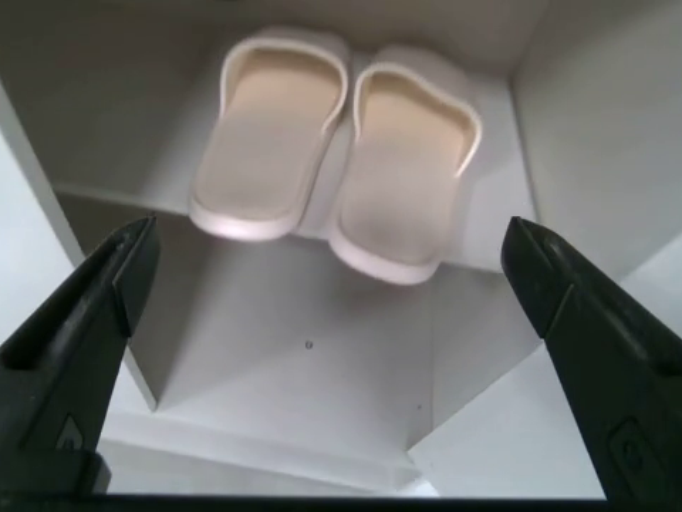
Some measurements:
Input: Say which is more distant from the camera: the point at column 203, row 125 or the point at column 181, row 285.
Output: the point at column 181, row 285
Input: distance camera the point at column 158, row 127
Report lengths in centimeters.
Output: ~31.3 cm
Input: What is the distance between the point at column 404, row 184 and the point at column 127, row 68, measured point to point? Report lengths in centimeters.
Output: ~22.7 cm
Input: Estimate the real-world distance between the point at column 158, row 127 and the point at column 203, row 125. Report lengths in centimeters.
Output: ~3.1 cm
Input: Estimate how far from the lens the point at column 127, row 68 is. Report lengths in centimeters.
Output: ~33.8 cm
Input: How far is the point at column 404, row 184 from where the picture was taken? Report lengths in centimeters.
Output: ~29.9 cm
